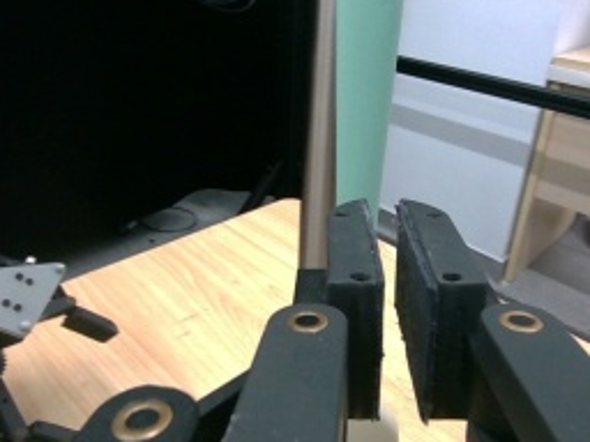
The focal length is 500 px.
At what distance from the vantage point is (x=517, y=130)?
4.622 feet

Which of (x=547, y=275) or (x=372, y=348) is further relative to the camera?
(x=547, y=275)

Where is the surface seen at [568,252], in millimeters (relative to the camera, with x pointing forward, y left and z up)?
(1763, -1009, -115)

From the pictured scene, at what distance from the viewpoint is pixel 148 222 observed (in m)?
1.704

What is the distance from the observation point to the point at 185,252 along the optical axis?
0.659 meters

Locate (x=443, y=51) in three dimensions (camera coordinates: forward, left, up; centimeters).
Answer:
(150.6, -46.3, 52.7)

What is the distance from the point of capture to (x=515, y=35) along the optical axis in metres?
1.329

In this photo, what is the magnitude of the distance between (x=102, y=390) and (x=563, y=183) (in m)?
1.356

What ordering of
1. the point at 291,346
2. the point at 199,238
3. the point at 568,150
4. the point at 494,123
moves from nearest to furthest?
the point at 291,346, the point at 199,238, the point at 568,150, the point at 494,123

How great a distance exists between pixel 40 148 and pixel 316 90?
138.8 cm

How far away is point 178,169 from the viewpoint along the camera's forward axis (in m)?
1.665

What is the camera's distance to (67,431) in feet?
1.204

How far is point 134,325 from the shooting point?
1.765 feet

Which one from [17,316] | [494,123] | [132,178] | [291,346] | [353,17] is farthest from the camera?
[132,178]

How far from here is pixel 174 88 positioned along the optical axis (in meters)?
1.544

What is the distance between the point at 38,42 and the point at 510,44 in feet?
4.042

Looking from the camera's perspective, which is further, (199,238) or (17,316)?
(199,238)

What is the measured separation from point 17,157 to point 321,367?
1477mm

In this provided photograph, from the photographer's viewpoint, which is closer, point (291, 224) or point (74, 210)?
point (291, 224)

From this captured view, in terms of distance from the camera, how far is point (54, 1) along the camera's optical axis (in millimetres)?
1245

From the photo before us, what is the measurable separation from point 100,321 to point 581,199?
1.363 m

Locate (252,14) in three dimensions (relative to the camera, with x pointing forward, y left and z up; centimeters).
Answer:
(161.1, 13.3, 66.4)

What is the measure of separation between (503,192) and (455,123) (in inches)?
10.51
